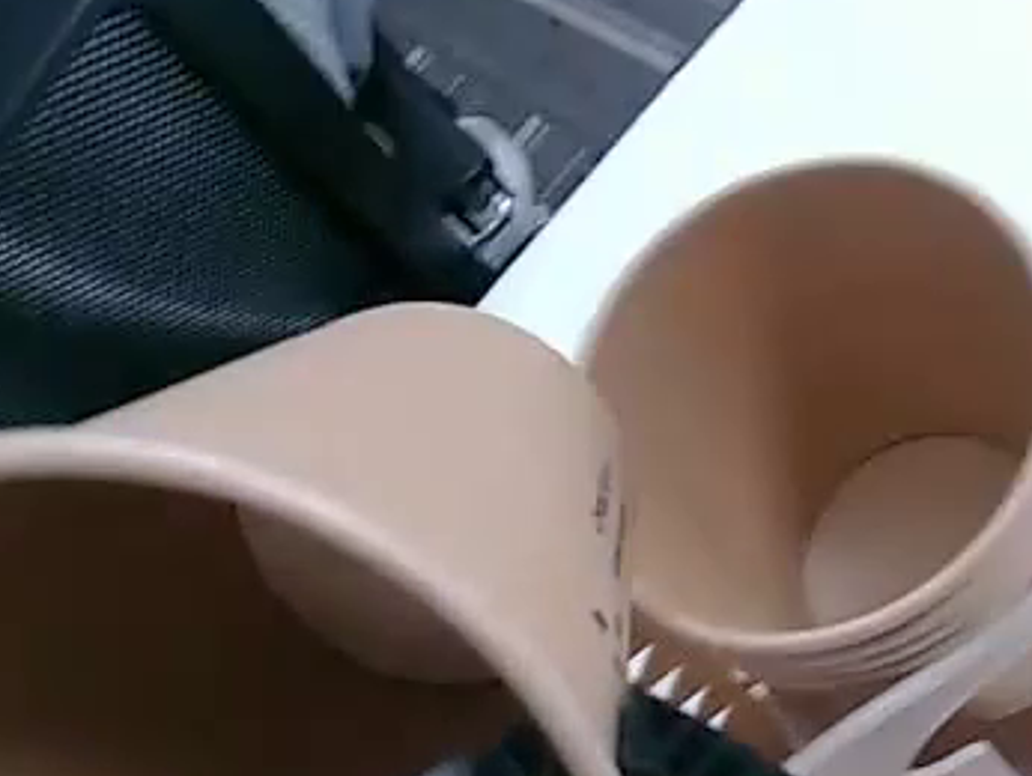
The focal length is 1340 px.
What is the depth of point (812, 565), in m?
0.248
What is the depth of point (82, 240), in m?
0.412
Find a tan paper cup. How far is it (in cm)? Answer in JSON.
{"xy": [842, 374], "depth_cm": 23.5}
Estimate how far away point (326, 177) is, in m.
0.495
